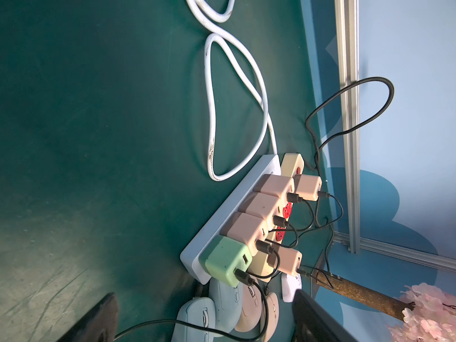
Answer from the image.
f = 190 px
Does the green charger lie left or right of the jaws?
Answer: Right
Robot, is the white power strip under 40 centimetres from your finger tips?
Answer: Yes
